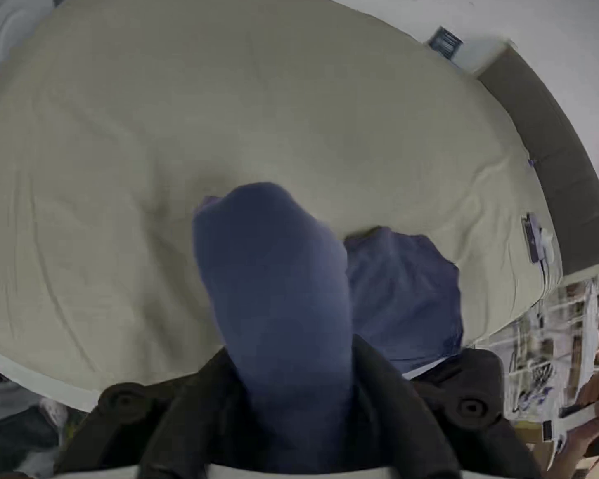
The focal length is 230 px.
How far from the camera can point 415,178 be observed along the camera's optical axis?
1.206 ft

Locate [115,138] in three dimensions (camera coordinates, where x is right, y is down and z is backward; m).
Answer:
(-0.242, -0.123, -0.224)

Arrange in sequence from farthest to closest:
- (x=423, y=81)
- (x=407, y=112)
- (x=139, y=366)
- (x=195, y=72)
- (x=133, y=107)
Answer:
(x=423, y=81), (x=407, y=112), (x=195, y=72), (x=133, y=107), (x=139, y=366)

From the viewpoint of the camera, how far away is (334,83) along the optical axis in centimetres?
37.1

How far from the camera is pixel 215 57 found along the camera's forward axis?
0.998ft

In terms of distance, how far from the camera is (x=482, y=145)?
0.517 metres

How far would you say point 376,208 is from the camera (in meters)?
0.319

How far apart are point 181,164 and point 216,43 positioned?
28.3 cm

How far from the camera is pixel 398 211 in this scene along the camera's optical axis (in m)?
0.332

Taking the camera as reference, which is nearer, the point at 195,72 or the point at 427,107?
the point at 195,72

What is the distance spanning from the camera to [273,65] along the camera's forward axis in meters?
0.337

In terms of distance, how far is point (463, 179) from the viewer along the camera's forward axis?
42.7cm

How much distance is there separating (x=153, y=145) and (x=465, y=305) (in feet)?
1.774

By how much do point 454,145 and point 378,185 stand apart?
317 mm

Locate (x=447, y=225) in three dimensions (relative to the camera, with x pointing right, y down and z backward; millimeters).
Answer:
(265, -20, -367)

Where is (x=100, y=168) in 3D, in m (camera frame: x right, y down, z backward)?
(-0.248, -0.080, -0.211)

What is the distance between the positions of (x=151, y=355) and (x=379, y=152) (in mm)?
418

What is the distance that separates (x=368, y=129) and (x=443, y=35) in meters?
1.056

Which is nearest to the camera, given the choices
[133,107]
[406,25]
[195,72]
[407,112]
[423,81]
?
[133,107]

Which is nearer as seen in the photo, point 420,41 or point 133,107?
point 133,107

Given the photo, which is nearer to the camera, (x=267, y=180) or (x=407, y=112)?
(x=267, y=180)

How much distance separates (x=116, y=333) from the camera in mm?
182

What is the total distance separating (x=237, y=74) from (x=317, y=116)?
152mm
